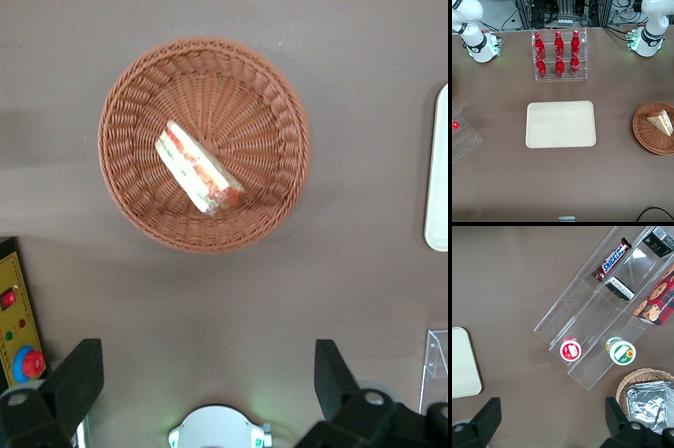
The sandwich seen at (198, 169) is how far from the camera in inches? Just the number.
18.2
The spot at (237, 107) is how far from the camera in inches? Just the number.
20.4
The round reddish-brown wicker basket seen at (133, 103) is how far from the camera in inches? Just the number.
20.2
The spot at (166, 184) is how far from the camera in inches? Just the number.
22.1
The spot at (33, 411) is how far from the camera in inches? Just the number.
4.0
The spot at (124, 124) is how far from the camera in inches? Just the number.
20.5
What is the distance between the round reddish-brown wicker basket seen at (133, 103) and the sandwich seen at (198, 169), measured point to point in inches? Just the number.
5.7
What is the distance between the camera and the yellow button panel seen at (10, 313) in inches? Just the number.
22.8
